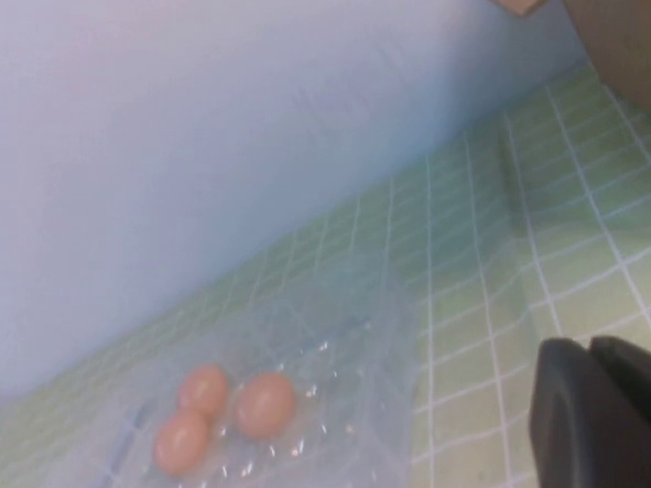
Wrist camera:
How far is the spot at pixel [565, 14] from me, looking through this camera? I need it in centimetres. Reply in plain English.
Answer:
About 67.3 cm.
Compared with the spot at pixel [236, 359], is the spot at pixel [589, 218] closer to the camera? True or false?
Answer:
True.
Range to the spot at pixel [162, 483]? I need it in centimetres. Reply in plain English.
Answer:
Its depth is about 55.5 cm.
what is distance of the spot at pixel [446, 87] to the camera
I need it in centimetres. Reply in plain English.
Answer:
I'd say 71.8 cm.
What's the range from the camera to the spot at pixel [53, 398]? I need it in centimetres. Reply in plain English.
Answer:
I'd estimate 92.5 cm.
